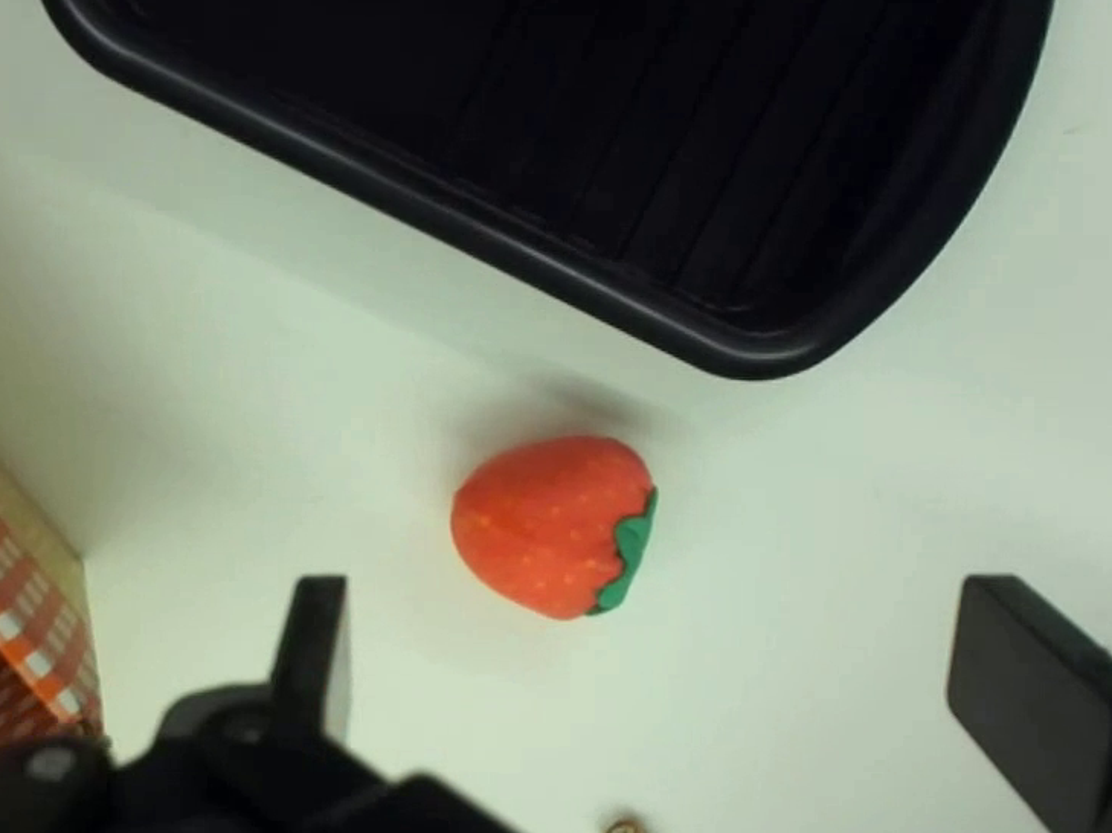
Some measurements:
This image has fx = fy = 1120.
Question: Compute the depth of the orange plushie at (556, 502) in camera coordinates. [centimetres] No need to be exact.
Answer: 29 cm

Question: Grasp planning: width of the orange plushie at (556, 502), in centimetres? No need to be exact.
Answer: 5 cm

Question: camera to the black tray at (678, 106) distance pls
[centimetres] No need to be exact.
Answer: 30 cm

